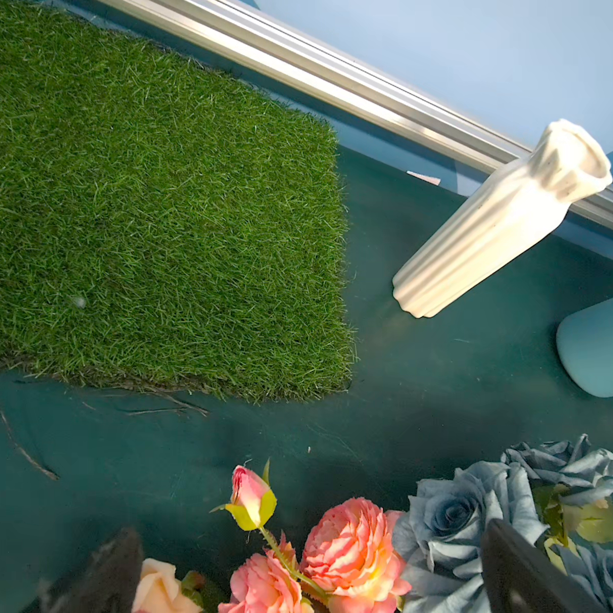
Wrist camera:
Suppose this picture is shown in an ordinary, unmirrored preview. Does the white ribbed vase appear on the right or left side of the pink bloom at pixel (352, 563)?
right
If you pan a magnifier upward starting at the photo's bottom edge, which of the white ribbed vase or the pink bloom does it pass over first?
the pink bloom
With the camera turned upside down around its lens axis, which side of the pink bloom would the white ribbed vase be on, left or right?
left
